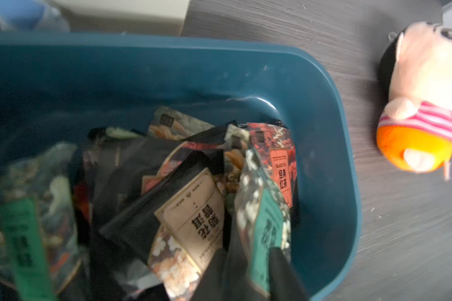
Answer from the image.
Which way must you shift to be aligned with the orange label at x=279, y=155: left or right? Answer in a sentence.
In this image, the orange label at x=279, y=155 sits on the gripper's right.
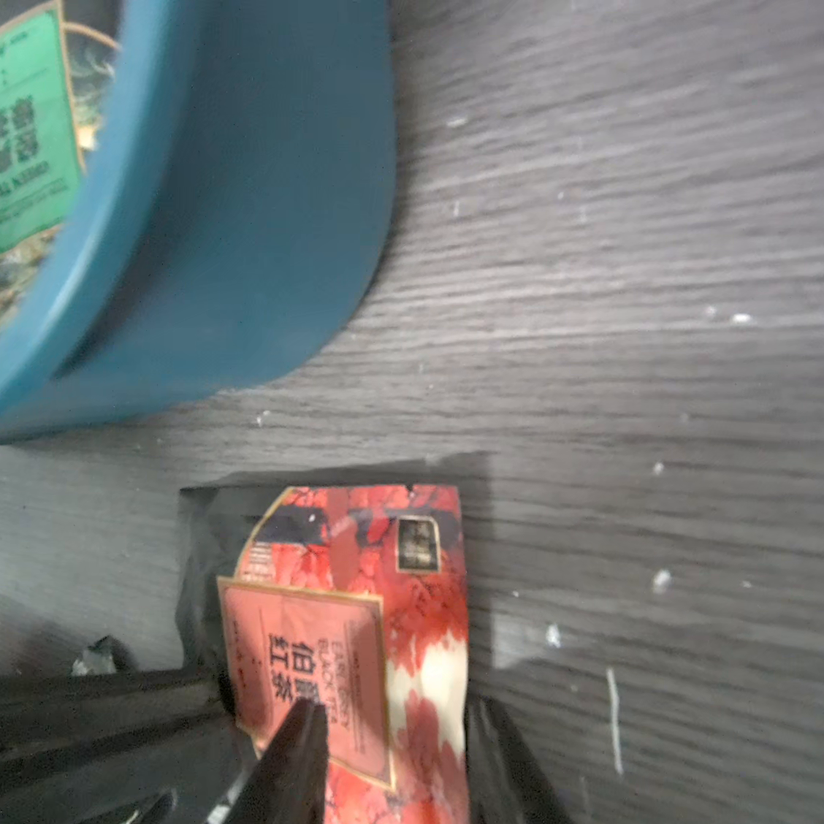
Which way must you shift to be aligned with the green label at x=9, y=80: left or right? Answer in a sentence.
In this image, the green label at x=9, y=80 sits on the gripper's left.
